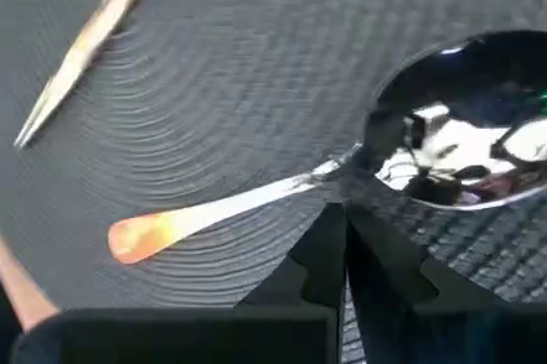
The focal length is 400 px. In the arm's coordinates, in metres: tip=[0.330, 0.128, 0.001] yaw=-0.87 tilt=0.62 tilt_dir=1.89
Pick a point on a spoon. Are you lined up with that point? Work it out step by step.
Spoon: pixel (461, 154)
Spot straight below the gripper: (349, 223)
Error right in the image ≈ 0.029 m
Error up in the image ≈ 0.021 m
Image right, in the arm's axes = (cos(yaw), sin(yaw)) = (cos(-0.87), sin(-0.87)) = (0.645, -0.764)
Image up, in the arm's axes = (-sin(yaw), cos(yaw)) = (0.764, 0.645)
Move = error right × image right + error up × image up = 0.029 × (0.645, -0.764) + 0.021 × (0.764, 0.645) = (0.035, -0.009) m
Goal = tip + move = (0.330, 0.128) + (0.035, -0.009) = (0.365, 0.119) m
Length of the move = √(0.035² + (-0.009)²) = 0.036 m
Lined up (within 0.02 m)? 0.036 ≥ 0.02, so no
